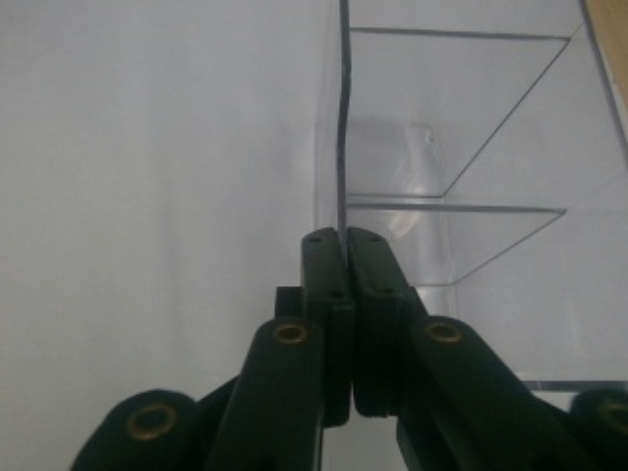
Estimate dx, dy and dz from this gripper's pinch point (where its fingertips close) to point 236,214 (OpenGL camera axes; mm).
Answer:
(-37, 15, -69)

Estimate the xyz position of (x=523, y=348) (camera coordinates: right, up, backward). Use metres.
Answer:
(0.100, -0.054, -0.209)

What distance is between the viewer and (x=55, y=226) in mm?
155

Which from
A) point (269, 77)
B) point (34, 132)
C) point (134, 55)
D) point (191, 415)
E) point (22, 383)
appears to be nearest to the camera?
point (191, 415)

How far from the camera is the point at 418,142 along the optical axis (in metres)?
0.231

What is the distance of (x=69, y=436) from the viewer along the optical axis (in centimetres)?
13.7

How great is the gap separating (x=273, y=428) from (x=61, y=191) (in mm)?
148

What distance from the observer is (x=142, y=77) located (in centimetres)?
18.6

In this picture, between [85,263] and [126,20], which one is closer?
[85,263]

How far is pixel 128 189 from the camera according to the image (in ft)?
0.554

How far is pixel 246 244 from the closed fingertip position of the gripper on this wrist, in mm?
74

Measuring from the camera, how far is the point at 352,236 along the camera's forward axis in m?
0.098

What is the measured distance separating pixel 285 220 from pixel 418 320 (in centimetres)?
12.1

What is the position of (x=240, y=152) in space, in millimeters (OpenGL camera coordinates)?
(-34, 38, -192)

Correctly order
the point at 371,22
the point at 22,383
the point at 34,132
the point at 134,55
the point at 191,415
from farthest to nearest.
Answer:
the point at 371,22 → the point at 134,55 → the point at 34,132 → the point at 22,383 → the point at 191,415

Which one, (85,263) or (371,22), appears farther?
(371,22)

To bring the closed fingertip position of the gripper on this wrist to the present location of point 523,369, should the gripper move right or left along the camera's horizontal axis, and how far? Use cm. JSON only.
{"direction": "right", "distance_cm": 9.5}

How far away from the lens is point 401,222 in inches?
8.39

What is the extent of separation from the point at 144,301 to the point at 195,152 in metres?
0.068

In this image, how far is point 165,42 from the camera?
195 mm

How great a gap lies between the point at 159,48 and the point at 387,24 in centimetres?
13.3

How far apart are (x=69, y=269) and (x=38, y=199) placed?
0.030 m

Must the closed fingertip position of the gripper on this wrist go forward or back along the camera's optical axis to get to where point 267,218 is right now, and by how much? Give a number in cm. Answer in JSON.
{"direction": "forward", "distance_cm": 7.4}

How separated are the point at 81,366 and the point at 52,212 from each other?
58mm

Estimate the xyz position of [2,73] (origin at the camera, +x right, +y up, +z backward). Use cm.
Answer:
(-12.6, 6.5, -16.5)

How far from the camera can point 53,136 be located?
6.48 inches
